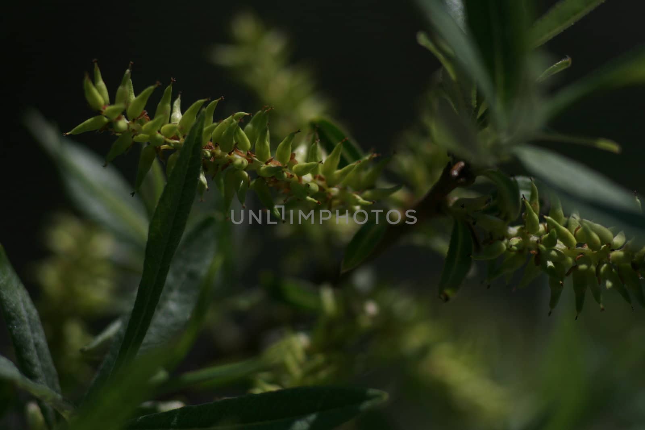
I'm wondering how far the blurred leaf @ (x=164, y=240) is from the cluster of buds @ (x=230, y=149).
About 1.3 centimeters apart.
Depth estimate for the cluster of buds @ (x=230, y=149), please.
I'd estimate 11.1 centimeters.
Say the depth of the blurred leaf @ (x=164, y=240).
Looks like 10.9 centimeters.
